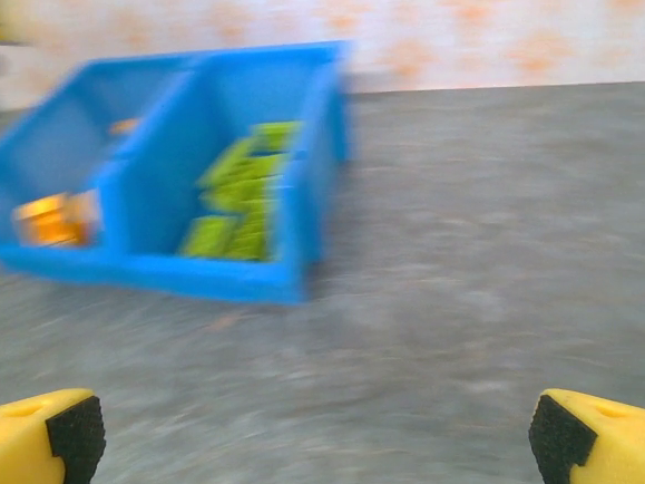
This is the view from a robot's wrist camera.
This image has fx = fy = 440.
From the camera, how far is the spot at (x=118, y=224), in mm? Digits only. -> 329
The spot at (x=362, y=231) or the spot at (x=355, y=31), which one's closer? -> spot at (x=362, y=231)
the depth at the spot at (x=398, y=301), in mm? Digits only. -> 343
